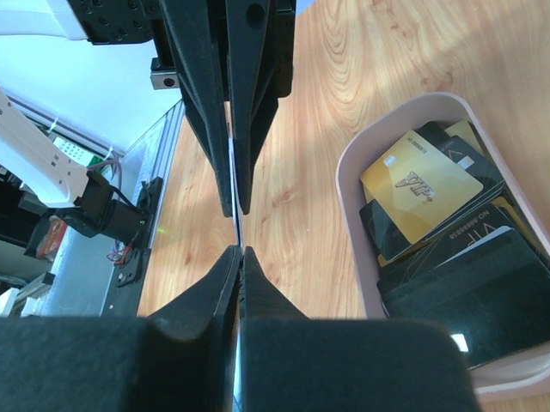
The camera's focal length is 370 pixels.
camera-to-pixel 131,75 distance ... 74 centimetres.
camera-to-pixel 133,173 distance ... 80 centimetres.
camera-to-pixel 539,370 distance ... 18 centimetres.
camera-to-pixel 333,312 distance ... 29 centimetres.
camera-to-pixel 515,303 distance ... 19 centimetres.
